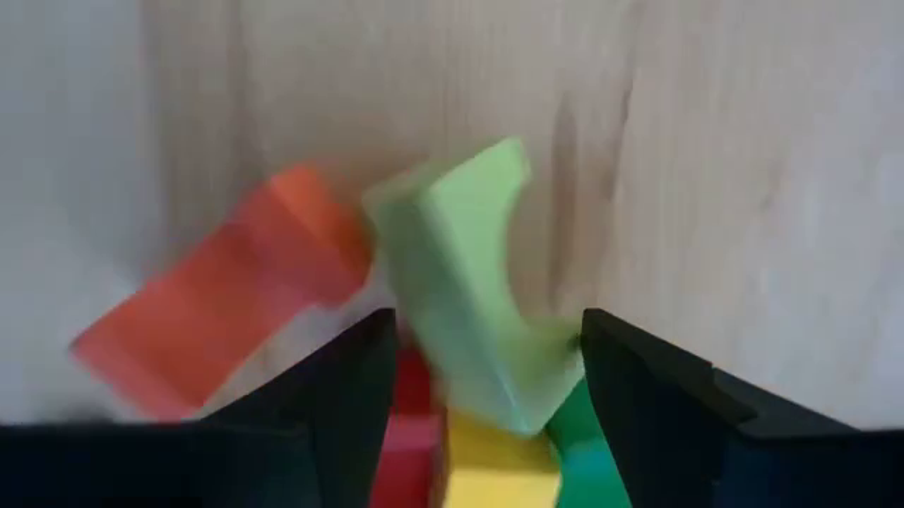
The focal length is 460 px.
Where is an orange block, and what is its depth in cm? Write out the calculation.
Location: (212, 318)
Endpoints: (120, 394), (349, 204)
Apparent span = √((349 - 120)² + (394 - 204)²) = 298 px
Actual span ≈ 6.8 cm
Distance = focal length × actual span / apparent span = 460 × 6.8 / 298 = 10.5 cm
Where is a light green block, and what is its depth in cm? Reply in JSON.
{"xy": [464, 299], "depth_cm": 9.0}
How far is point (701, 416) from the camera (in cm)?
6.6
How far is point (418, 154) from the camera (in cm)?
11.6
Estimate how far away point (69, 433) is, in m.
0.034
